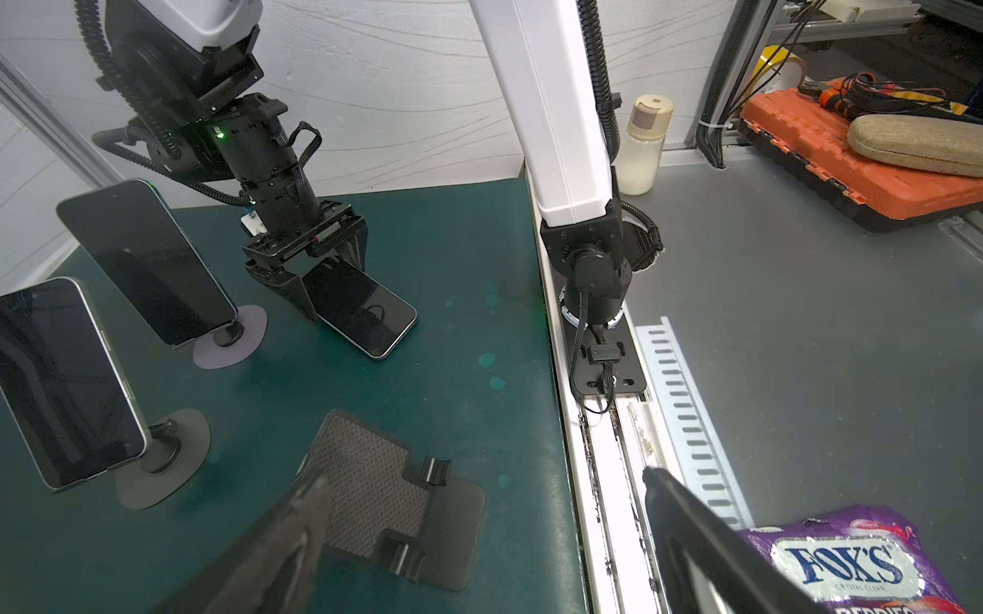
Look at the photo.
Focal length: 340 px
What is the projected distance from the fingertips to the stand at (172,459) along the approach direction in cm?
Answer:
16.5
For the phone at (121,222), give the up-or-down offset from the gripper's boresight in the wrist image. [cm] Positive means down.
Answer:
-0.6
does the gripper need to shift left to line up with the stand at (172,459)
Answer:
Yes.
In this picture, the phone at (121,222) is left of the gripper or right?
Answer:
left
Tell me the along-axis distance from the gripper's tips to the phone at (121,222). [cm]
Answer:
23.6
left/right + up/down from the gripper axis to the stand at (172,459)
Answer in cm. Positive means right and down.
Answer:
(-30.0, 19.0)
